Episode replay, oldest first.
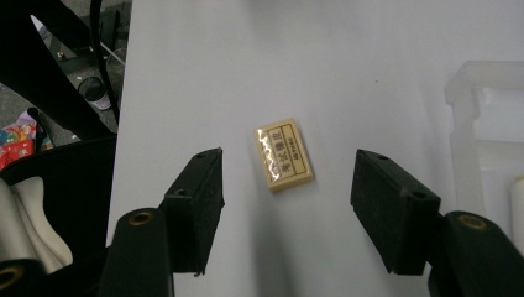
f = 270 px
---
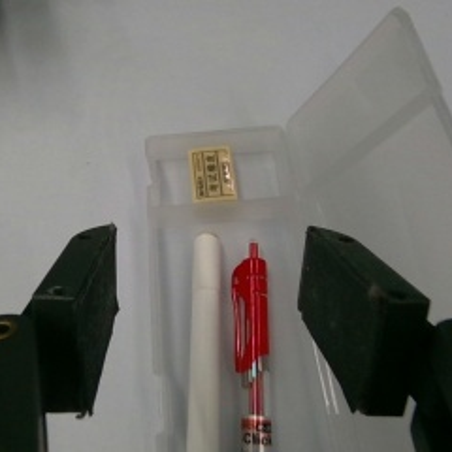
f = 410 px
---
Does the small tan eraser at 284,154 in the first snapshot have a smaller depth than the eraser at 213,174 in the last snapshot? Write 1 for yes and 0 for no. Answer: 1
